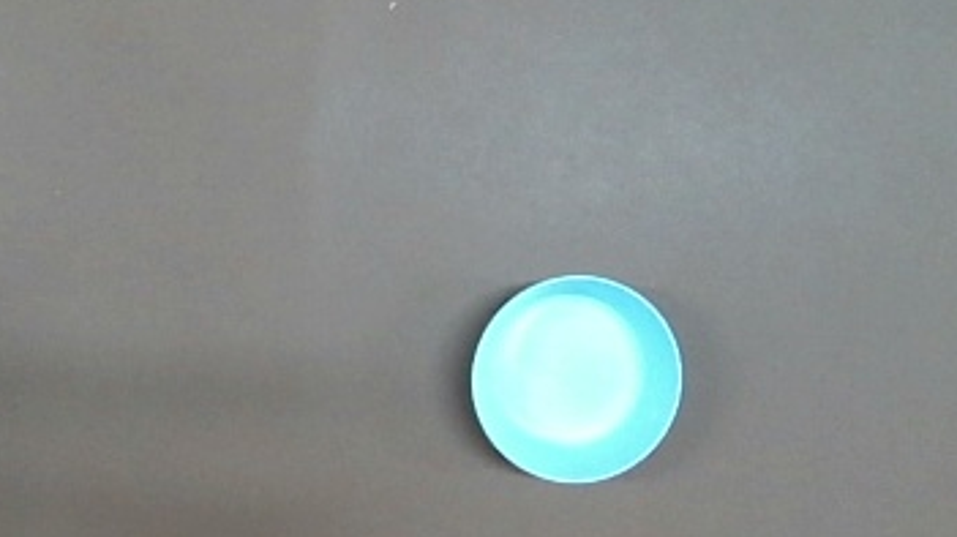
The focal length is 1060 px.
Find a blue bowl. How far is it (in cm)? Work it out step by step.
Location: (582, 380)
Edges: (470, 380), (682, 380)
Apparent size = 682 - 470 = 212 px
Real size ≈ 12.3 cm
Depth = focal length * real size / apparent size = 1060 * 12.3 / 212 = 61.5 cm
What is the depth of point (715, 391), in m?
0.64
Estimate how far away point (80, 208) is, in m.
0.64
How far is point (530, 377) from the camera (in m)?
0.63
